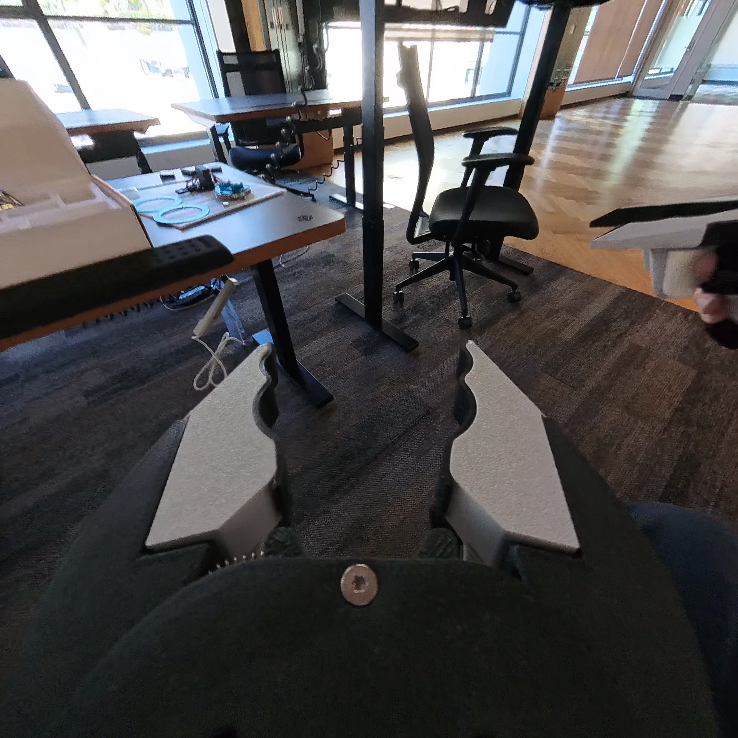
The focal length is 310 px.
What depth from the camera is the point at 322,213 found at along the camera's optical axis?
2.355 ft

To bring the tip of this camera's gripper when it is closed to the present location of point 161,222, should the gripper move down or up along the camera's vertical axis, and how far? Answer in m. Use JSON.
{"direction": "up", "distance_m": 0.309}

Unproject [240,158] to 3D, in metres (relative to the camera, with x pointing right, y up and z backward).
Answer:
(-0.914, 1.500, -2.207)

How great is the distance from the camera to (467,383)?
10.2 cm

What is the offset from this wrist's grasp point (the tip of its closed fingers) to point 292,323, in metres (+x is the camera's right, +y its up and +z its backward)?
(-0.389, 0.220, -1.429)

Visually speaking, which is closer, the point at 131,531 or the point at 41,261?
the point at 131,531

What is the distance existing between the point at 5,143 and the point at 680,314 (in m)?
2.58

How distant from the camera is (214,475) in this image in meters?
0.07

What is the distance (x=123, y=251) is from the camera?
55.0 cm

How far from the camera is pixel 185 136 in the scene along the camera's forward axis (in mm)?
3263

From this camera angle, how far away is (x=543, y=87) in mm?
1439

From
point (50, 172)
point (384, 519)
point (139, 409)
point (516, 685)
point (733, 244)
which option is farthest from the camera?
point (139, 409)

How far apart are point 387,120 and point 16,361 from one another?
4958 mm

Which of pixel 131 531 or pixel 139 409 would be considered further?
pixel 139 409

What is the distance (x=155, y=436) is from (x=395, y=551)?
3.033ft

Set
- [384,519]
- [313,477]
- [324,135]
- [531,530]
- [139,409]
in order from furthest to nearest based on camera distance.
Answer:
[324,135] > [139,409] > [313,477] > [384,519] > [531,530]

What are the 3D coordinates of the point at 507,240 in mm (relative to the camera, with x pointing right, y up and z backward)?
(1002, 927, -2232)

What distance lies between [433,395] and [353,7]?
1336 mm

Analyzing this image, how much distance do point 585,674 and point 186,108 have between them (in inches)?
99.85

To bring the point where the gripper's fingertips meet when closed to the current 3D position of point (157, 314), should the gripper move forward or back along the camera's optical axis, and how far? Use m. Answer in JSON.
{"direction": "forward", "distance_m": 1.495}

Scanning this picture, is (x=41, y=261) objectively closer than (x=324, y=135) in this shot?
Yes

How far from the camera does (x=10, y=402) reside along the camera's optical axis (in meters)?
1.24

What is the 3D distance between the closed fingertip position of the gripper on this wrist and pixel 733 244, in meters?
0.26

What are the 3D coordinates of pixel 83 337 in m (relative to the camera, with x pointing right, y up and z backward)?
(-1.394, 0.153, -1.515)

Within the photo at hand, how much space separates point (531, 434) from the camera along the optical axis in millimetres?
83

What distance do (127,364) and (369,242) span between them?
3.927 ft

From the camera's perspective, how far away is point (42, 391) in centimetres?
127.9
